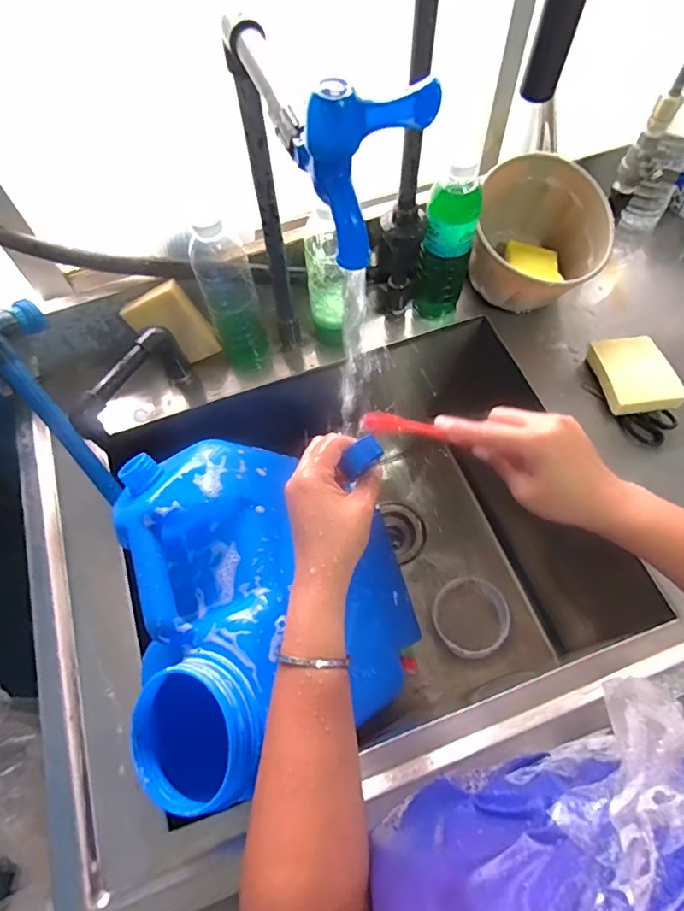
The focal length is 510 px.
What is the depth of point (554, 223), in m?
0.582
